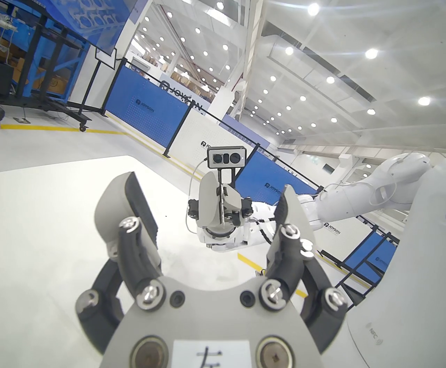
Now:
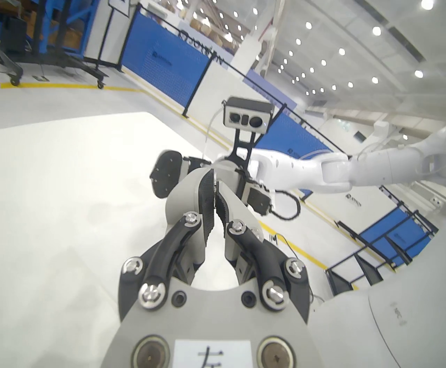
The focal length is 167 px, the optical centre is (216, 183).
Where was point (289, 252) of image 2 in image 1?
hidden
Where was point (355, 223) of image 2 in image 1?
[337, 251]
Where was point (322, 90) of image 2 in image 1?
[289, 130]
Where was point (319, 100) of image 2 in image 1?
[288, 139]
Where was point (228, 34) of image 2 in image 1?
[205, 85]
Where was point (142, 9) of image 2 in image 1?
[127, 62]
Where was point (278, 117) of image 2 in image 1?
[253, 155]
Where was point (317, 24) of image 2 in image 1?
[280, 77]
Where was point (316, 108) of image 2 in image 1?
[287, 145]
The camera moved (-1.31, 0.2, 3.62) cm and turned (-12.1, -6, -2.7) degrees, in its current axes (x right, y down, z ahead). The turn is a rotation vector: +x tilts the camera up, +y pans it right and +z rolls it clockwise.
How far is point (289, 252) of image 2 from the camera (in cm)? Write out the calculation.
Match in image 1: hidden, so can't triangulate
Depth by eye ≈ 183.4 cm
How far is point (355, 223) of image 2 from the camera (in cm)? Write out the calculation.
Match in image 1: (337, 251)
Lens distortion: too large to triangulate
Depth by eye ≈ 357.0 cm
